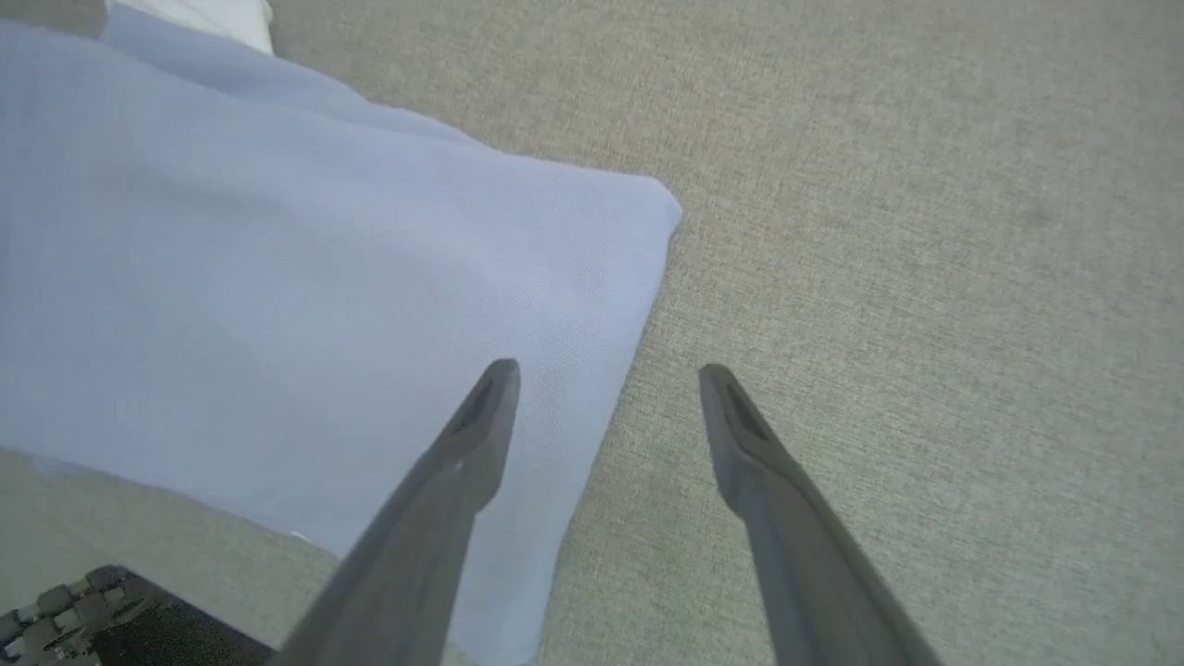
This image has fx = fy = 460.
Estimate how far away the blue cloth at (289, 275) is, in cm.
16.2
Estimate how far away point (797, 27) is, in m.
0.17
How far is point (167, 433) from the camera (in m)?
0.15
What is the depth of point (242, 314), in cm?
14.8
